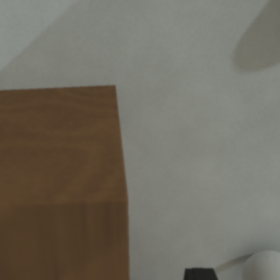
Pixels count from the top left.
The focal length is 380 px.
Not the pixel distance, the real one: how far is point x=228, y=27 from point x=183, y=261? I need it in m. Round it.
About 0.10 meters
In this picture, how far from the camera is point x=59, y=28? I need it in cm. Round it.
About 12 centimeters
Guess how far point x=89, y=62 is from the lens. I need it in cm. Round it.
About 12 centimeters
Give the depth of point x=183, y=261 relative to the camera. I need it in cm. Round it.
About 16 centimeters
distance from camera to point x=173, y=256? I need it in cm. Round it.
About 16 centimeters
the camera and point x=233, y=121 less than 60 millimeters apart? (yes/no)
No
